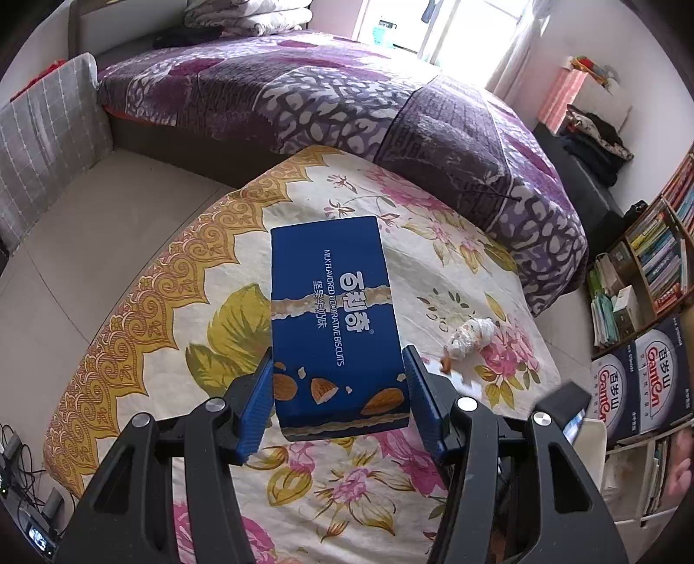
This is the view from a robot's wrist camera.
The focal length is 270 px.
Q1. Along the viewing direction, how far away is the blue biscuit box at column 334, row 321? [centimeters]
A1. 11.1 cm

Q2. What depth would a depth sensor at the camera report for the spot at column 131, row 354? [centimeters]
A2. 21.3 cm

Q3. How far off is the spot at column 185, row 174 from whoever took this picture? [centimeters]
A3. 71.8 cm

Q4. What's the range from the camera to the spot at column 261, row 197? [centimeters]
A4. 35.6 cm

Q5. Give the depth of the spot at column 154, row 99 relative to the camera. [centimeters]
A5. 48.4 cm

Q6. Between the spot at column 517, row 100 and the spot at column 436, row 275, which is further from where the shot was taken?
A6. The spot at column 517, row 100

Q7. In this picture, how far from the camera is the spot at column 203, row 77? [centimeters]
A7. 44.5 cm

